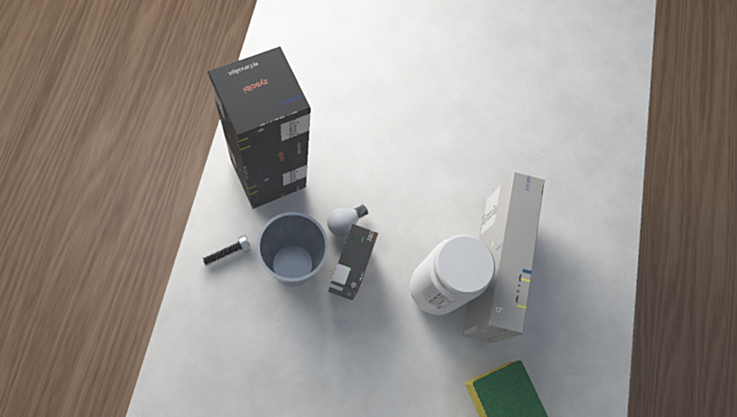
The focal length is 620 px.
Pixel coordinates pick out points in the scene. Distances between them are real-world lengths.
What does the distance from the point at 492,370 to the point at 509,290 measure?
115mm

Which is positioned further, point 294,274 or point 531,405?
point 294,274

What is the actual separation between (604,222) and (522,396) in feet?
0.80

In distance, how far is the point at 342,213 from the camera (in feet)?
2.24

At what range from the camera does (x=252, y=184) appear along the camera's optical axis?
0.63 metres

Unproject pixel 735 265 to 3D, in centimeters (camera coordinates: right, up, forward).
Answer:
(99.3, -15.4, 167.7)

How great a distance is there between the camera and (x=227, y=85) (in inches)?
20.54

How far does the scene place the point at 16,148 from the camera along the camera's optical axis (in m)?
1.54

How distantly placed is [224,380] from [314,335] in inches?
4.05

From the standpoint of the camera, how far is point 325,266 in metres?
0.69

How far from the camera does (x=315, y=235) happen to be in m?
0.64

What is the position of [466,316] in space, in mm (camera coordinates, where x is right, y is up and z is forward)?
(109, -121, 691)

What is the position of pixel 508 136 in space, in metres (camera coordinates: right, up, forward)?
(0.174, 0.089, 0.769)

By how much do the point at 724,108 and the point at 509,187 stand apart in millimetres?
1509

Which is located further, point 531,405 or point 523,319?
point 531,405

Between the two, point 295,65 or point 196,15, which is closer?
point 295,65

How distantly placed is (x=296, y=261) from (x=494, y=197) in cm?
23.3

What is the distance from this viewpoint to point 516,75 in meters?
0.80

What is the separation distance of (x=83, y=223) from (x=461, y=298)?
1.21 meters

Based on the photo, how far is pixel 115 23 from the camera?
167.7 cm

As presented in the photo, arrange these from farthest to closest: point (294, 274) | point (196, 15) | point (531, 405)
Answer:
point (196, 15) → point (294, 274) → point (531, 405)

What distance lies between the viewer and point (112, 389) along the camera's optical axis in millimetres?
1405

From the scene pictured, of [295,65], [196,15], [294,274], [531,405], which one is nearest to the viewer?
[531,405]
